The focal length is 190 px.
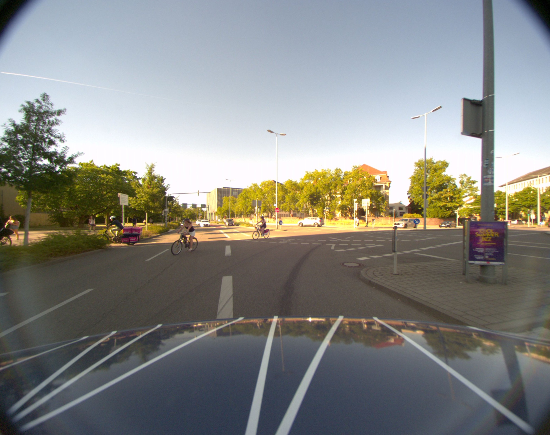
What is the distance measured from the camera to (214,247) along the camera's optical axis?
1111cm

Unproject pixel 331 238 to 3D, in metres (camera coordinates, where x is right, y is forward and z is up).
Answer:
(4.08, 14.35, -1.42)

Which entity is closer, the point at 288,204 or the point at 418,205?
the point at 288,204

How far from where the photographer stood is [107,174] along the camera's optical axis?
24.1 meters

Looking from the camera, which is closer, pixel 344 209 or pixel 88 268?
pixel 88 268

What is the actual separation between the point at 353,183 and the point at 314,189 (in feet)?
60.5

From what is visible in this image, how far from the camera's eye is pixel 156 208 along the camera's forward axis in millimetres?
18371

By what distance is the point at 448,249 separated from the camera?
367 inches

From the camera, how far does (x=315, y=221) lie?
3114 centimetres

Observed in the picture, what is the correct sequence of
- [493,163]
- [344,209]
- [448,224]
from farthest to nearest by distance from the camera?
[344,209]
[448,224]
[493,163]

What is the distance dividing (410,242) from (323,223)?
19.0 meters

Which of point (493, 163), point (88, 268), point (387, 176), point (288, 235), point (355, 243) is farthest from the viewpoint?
point (387, 176)

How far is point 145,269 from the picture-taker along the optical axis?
21.8 ft

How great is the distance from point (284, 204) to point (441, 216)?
49432mm

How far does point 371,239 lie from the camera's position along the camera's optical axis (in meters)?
13.5

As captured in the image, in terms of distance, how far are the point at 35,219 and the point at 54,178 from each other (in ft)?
120

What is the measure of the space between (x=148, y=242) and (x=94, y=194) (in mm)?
13495

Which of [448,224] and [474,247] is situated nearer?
[474,247]

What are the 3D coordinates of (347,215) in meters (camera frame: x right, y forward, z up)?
(28.25, 76.07, 1.73)

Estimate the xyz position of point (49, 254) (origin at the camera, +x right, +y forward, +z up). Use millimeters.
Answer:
(-8780, 7496, -1357)

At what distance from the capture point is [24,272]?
20.2 feet

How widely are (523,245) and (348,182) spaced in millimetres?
62682

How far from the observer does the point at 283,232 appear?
20.3 metres
